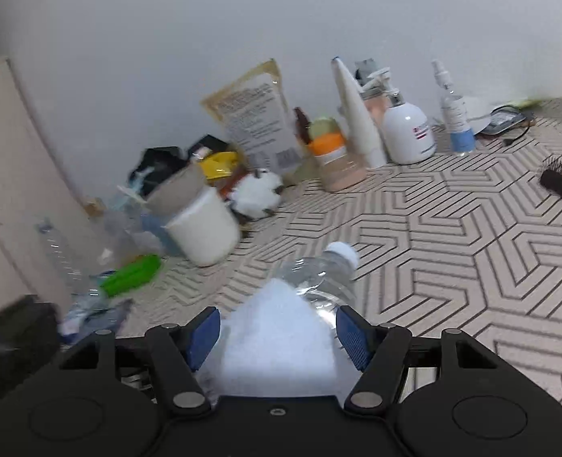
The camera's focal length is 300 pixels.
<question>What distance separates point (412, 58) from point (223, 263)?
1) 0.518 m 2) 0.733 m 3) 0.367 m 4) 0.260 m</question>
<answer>1)</answer>
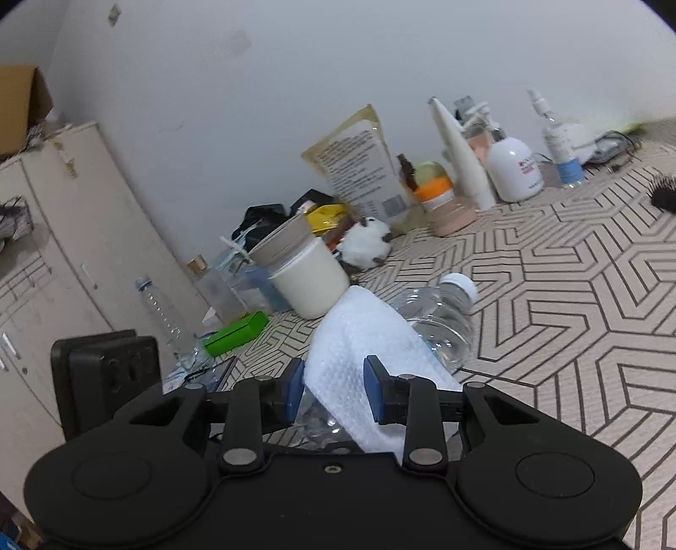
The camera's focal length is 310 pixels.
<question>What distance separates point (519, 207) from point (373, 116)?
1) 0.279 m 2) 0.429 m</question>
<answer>1)</answer>
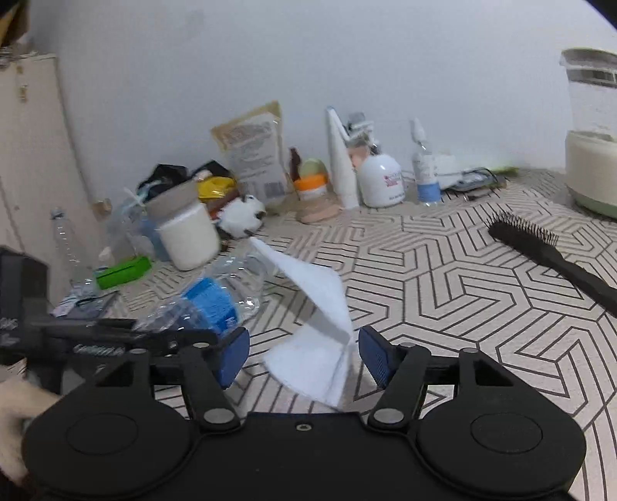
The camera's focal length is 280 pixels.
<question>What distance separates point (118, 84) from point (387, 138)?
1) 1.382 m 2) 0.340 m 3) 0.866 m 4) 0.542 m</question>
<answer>3)</answer>
